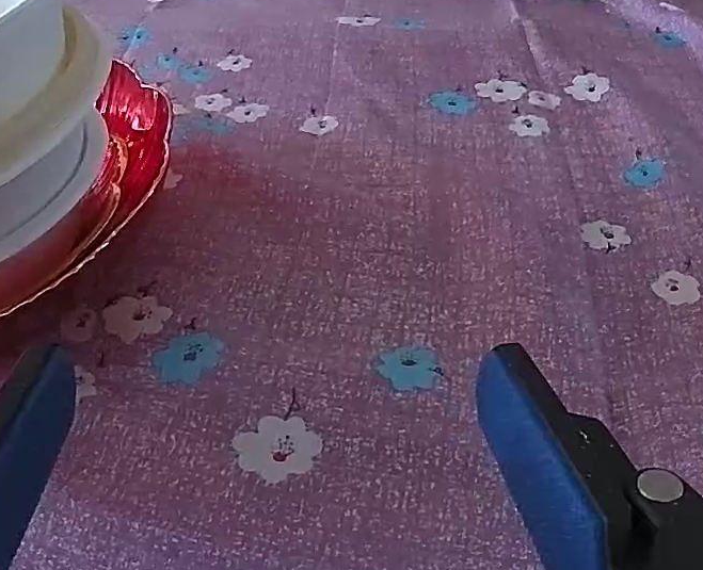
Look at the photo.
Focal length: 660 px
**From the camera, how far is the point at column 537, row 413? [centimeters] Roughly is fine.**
10 centimeters, roughly.

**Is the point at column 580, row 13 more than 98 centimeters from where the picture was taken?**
no

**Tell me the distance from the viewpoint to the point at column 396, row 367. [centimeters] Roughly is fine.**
Close to 21 centimeters.

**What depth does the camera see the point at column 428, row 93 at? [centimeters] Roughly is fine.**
Close to 33 centimeters.

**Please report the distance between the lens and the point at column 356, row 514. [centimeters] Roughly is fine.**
Approximately 18 centimeters.

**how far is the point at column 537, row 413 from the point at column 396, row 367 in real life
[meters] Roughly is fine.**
Somewhere around 0.12 meters.

